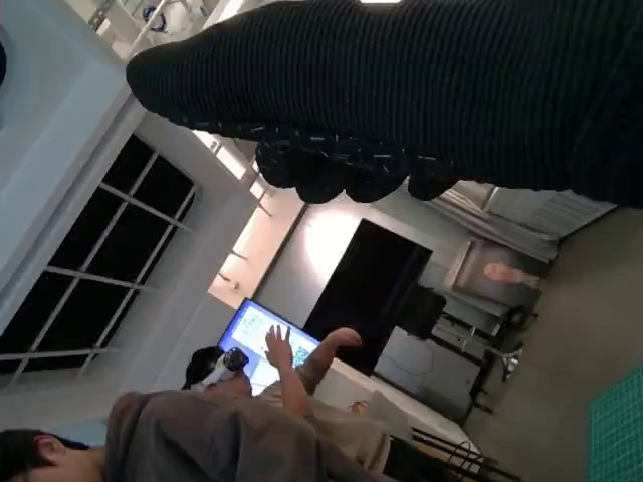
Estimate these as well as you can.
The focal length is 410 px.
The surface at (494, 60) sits 6.1 centimeters from the camera.
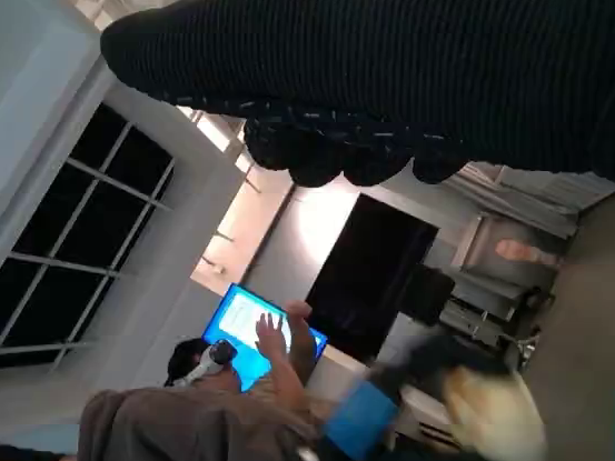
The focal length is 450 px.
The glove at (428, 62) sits 6.3 centimeters from the camera.
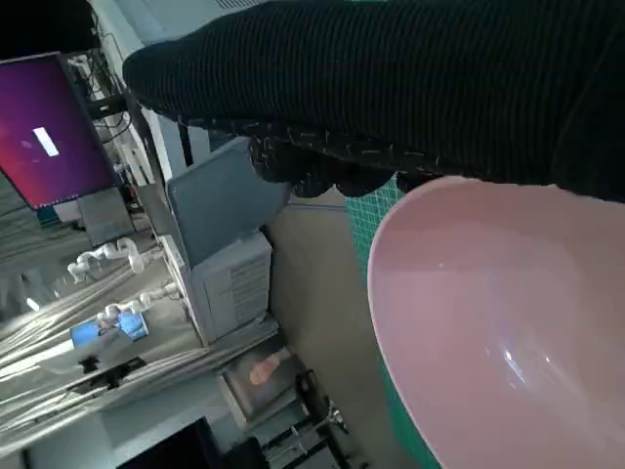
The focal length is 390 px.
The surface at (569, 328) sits 18.7 centimeters from the camera.
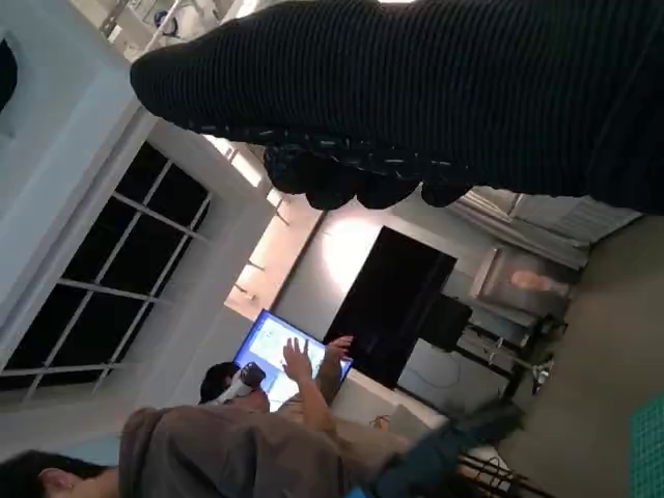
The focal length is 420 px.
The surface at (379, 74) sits 6.7 centimeters from the camera.
